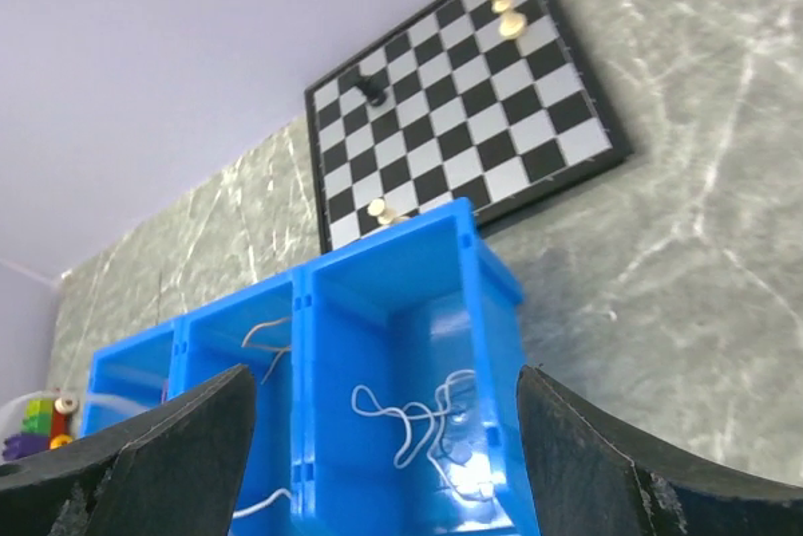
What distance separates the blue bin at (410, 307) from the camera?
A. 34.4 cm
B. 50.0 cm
B
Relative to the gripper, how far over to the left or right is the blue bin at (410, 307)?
right 0.9 cm
